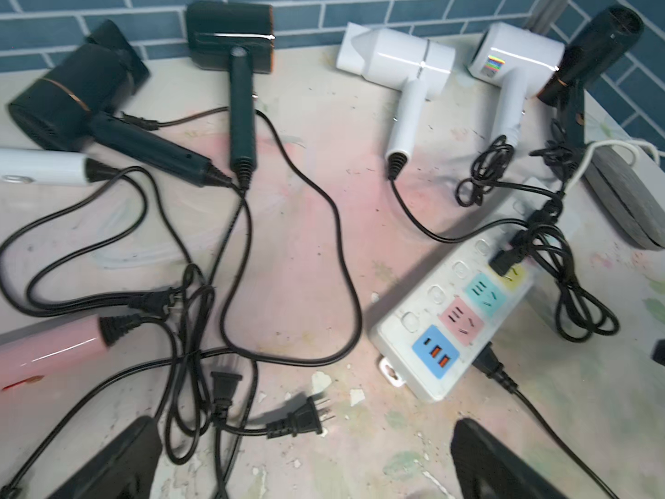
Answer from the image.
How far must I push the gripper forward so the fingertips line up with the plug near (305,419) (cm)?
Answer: 10.3
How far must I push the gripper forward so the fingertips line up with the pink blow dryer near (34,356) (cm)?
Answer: 10.9
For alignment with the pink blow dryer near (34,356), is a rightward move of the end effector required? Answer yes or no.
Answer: no
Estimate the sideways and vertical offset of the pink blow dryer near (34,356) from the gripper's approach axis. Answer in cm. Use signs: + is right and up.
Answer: (-20.5, -8.6)
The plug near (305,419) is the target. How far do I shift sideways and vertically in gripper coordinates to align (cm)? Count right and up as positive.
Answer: (-0.1, -14.7)
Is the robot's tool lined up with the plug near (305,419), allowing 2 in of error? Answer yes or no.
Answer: no
